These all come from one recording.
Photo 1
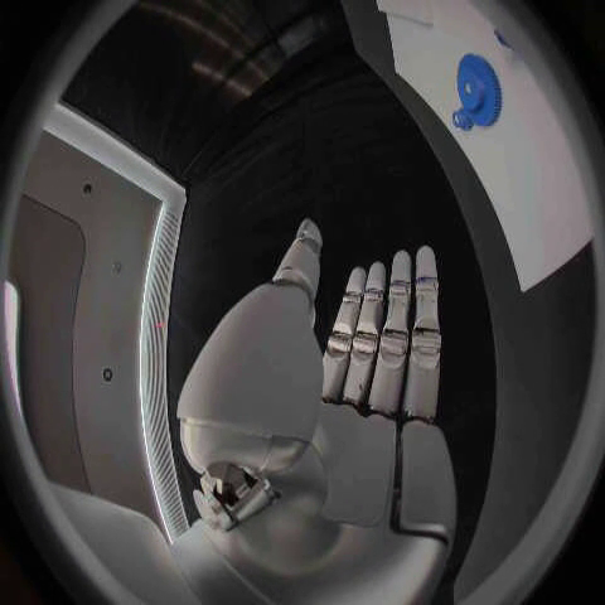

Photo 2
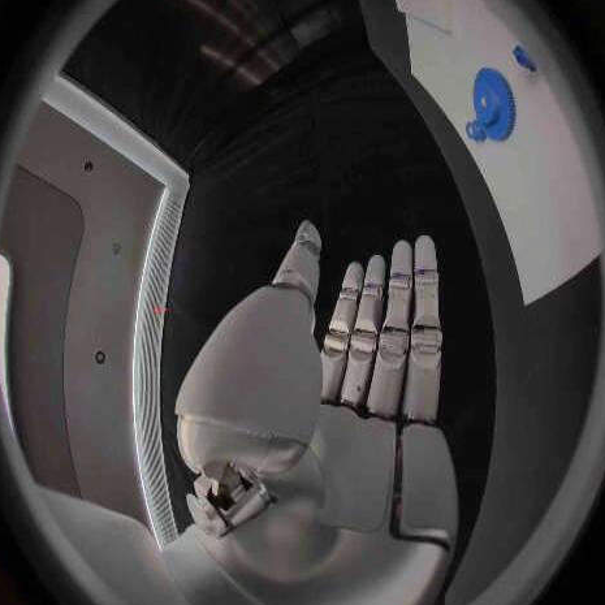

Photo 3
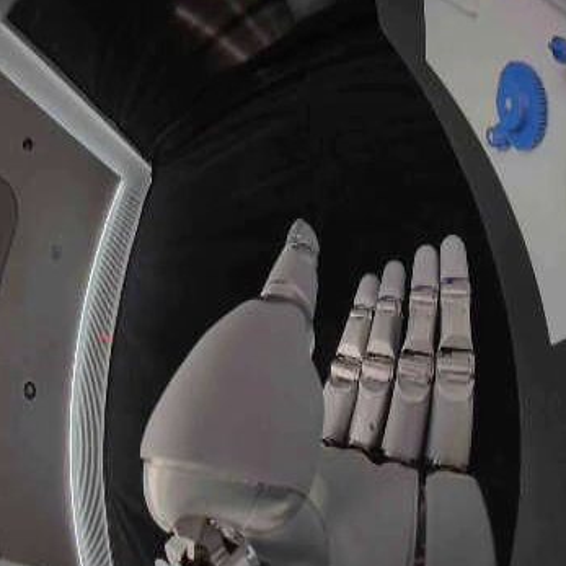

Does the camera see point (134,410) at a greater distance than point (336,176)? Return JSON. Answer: {"result": true}
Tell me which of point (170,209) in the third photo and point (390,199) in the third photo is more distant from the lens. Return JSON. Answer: {"result": "point (170,209) in the third photo"}
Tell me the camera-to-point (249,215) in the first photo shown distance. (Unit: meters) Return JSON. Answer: {"result_m": 0.848}
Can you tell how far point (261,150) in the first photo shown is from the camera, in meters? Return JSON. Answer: {"result_m": 0.899}
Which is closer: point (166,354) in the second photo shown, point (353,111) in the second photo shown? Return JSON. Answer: {"result": "point (353,111) in the second photo shown"}
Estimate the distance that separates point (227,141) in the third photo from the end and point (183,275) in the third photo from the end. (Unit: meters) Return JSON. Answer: {"result_m": 0.899}
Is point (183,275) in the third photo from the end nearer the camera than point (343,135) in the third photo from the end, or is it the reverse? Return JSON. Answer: {"result": "point (343,135) in the third photo from the end"}
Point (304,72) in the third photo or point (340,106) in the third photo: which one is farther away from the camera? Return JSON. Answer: {"result": "point (304,72) in the third photo"}
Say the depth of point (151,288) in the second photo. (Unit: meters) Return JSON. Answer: {"result_m": 1.060}
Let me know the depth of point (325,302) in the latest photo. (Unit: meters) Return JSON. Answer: {"result_m": 0.627}
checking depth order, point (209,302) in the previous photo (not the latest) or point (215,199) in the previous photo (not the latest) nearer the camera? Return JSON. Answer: {"result": "point (209,302) in the previous photo (not the latest)"}
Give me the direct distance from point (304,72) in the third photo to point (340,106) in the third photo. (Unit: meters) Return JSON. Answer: {"result_m": 0.395}
